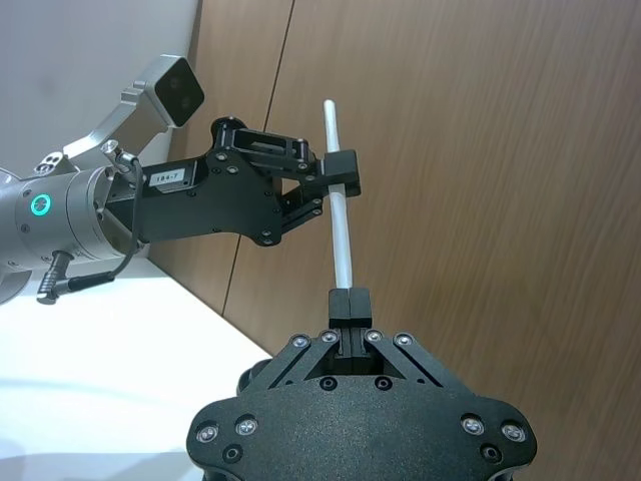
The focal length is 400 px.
How far is pixel <217, 383> beyond pixel <423, 265> as seen from the camera? I need it in centimeters. Roughly is fine. Leave out the unit.
Answer: 9
Can you measure pixel <27, 458> to pixel <206, 332>? I need it in centimeters. Roughly is fine. Leave out the unit.
Answer: 38
Which one is more distant from the lens: pixel <67, 344> or pixel <27, 458>?
Answer: pixel <67, 344>
So how far away from us is pixel <462, 146> in this picture? I need it in centimeters. Roughly is fine. Leave out the unit.
Answer: 46
Which sits further from the lens, pixel <589, 345> or pixel <206, 332>?
Answer: pixel <206, 332>
Could you work out the distance between pixel <67, 344> and pixel <217, 383>? I need it in centimeters. Roughly is fine. Leave out the unit.
Answer: 22
Could you tell me how far apart pixel <589, 345> and pixel <423, 265> really are? I need it in centimeters. Roughly is fine. Leave out the unit.
Answer: 18
